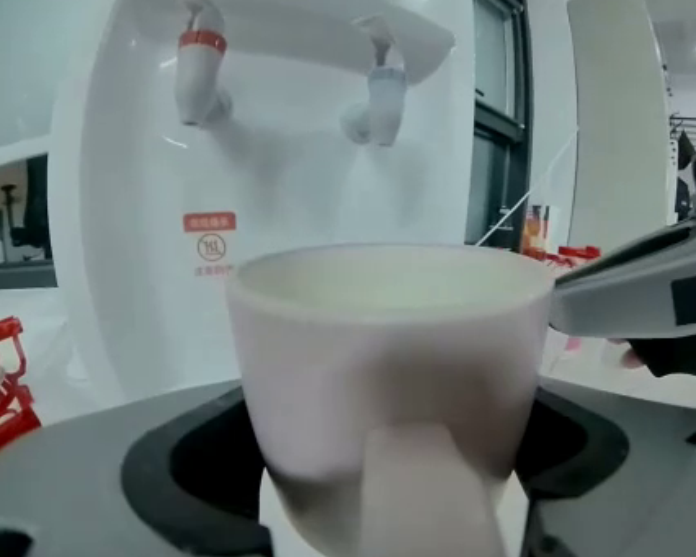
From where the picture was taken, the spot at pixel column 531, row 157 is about 956 mm away.
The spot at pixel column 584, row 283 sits 93 mm from the camera.
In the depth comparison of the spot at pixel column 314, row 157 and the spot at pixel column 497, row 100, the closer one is the spot at pixel column 314, row 157.
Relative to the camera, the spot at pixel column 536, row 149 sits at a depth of 923 mm.
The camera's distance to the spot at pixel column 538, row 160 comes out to 928 mm.
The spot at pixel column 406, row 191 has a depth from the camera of 190 mm.
